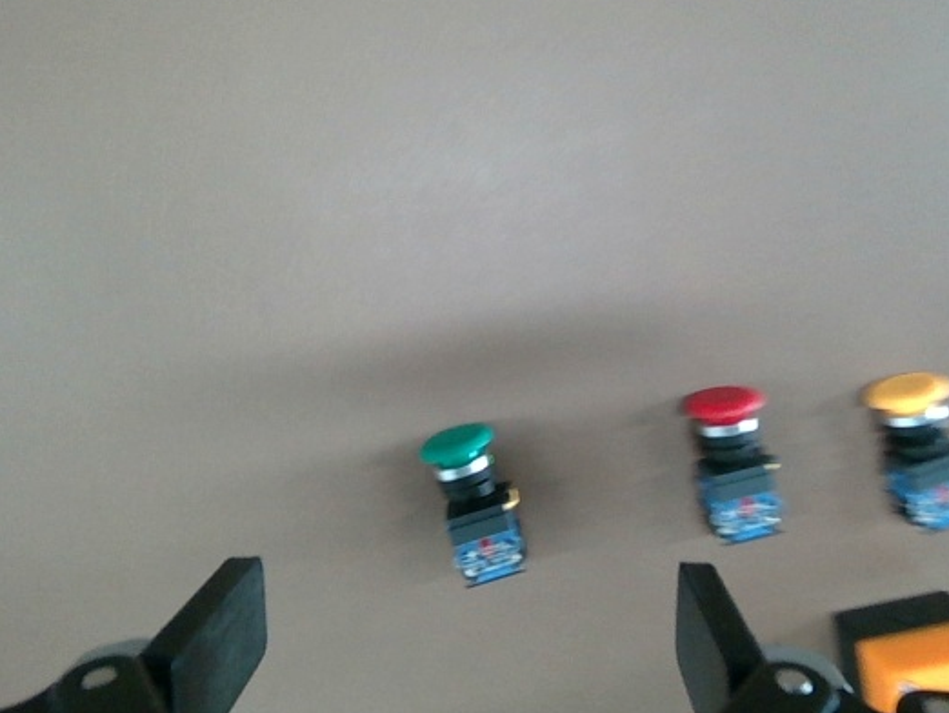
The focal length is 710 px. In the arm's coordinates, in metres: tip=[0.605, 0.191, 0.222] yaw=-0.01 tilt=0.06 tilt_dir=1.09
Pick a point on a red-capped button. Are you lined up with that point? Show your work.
Red-capped button: at (728, 459)
Spot straight below the gripper: (490, 408)
Offset right in the image ~ 0.124 m
Offset up in the image ~ -0.027 m
Image right, in the arm's axes = (cos(yaw), sin(yaw)) = (cos(-0.01), sin(-0.01)) = (1.000, -0.010)
Image up, in the arm's axes = (-sin(yaw), cos(yaw)) = (0.010, 1.000)
Move = offset right * image right + offset up * image up = 0.124 * (1.000, -0.010) + (-0.027) * (0.010, 1.000) = (0.124, -0.028) m
Target = tip + move = (0.605, 0.191) + (0.124, -0.028) = (0.729, 0.163) m
Length of the move = sqrt(0.124**2 + (-0.028)**2) = 0.127 m
Lined up (within 0.02 m)? 0.127 >= 0.02, so no
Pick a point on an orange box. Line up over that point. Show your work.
Orange box: at (948, 670)
Spot straight below the gripper: (490, 408)
Offset right in the image ~ 0.225 m
Offset up in the image ~ -0.128 m
Image right, in the arm's axes = (cos(yaw), sin(yaw)) = (cos(-0.01), sin(-0.01)) = (1.000, -0.010)
Image up, in the arm's axes = (-sin(yaw), cos(yaw)) = (0.010, 1.000)
Move = offset right * image right + offset up * image up = 0.225 * (1.000, -0.010) + (-0.128) * (0.010, 1.000) = (0.224, -0.130) m
Target = tip + move = (0.605, 0.191) + (0.224, -0.130) = (0.829, 0.061) m
Length of the move = sqrt(0.224**2 + (-0.130)**2) = 0.259 m
Lined up to begin with (within 0.02 m)? 0.259 >= 0.02, so no
